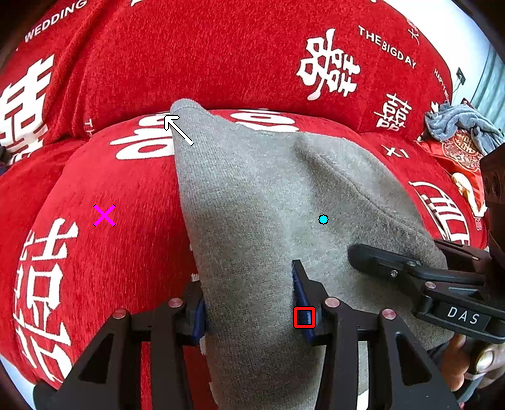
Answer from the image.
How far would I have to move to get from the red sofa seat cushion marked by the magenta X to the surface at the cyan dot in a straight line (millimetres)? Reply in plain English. The distance is about 214 millimeters.
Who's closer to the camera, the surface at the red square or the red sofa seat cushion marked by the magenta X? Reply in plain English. I'd say the surface at the red square.
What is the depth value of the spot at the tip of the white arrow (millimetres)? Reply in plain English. 347 millimeters, roughly.
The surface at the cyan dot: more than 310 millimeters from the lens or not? no
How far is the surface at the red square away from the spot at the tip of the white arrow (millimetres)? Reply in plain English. I get 426 millimeters.
